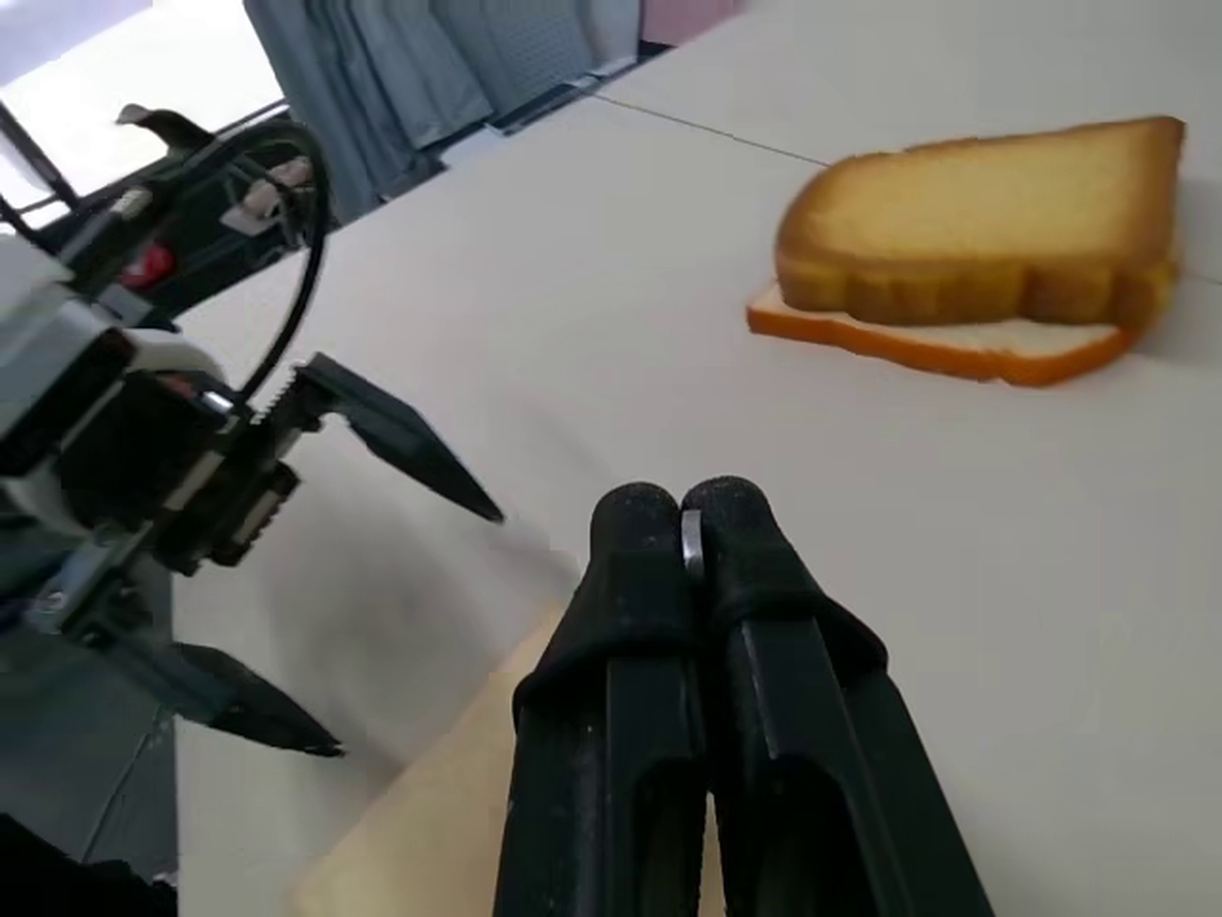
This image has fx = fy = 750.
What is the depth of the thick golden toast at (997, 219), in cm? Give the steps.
Physical span ≈ 13.4 cm
Edge pixels: (786, 217), (1173, 222)
Span in the image = √((1173 - 786)² + (222 - 217)²) = 387 px
Depth = focal length × physical span / span in the image = 750 × 13.4 / 387 = 26.0 cm
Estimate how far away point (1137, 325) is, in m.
0.235
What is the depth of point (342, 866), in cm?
20.6
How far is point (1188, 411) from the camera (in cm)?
22.5
